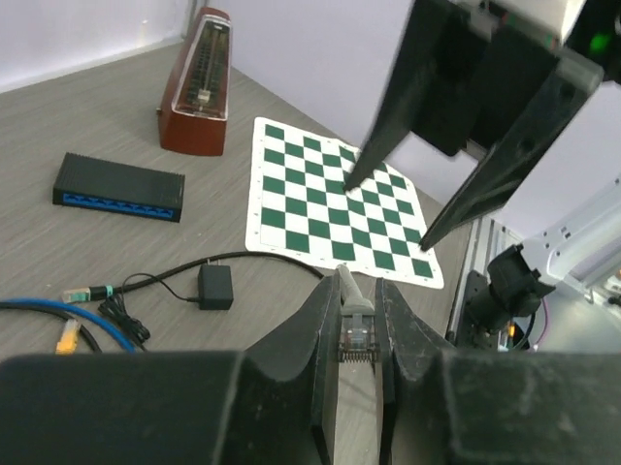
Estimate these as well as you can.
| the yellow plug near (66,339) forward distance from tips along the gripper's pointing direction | 0.09 m |
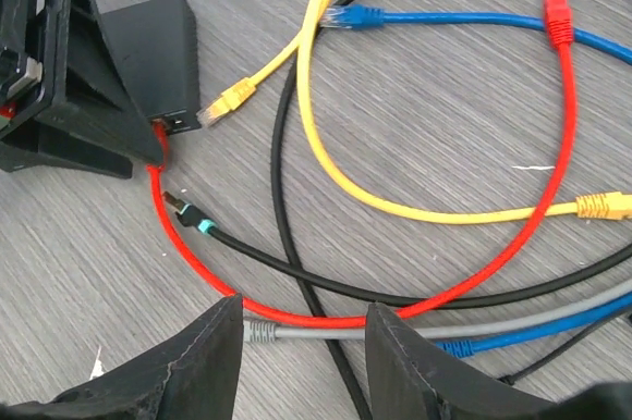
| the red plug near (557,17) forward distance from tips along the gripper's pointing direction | 0.21 m |
